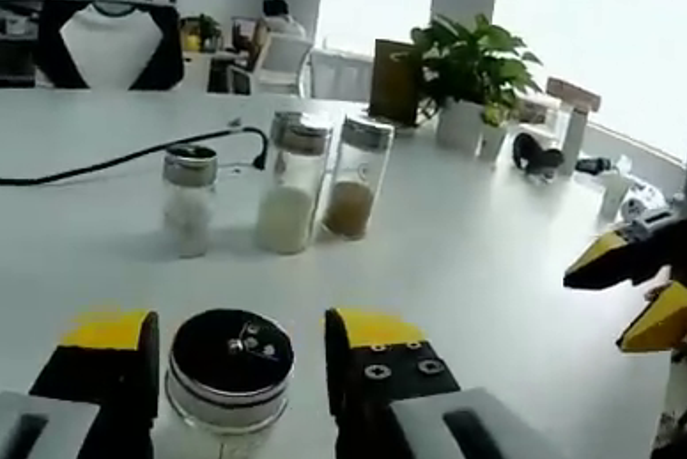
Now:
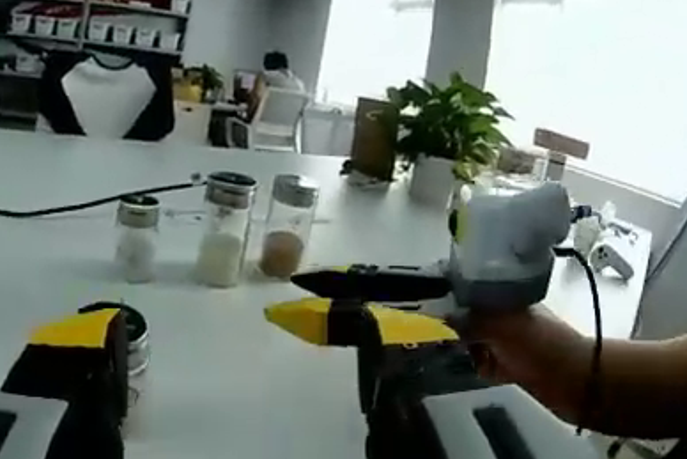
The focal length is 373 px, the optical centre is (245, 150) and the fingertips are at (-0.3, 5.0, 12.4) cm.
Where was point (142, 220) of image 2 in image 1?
[198, 177]
